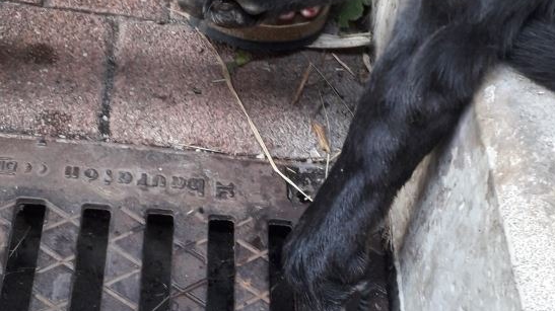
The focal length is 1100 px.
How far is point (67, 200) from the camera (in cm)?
75.0
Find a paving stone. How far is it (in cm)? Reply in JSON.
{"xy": [206, 104], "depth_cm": 83.3}
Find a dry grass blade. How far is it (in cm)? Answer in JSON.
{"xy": [251, 121], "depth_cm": 83.4}
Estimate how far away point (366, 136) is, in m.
0.69
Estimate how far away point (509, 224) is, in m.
0.60
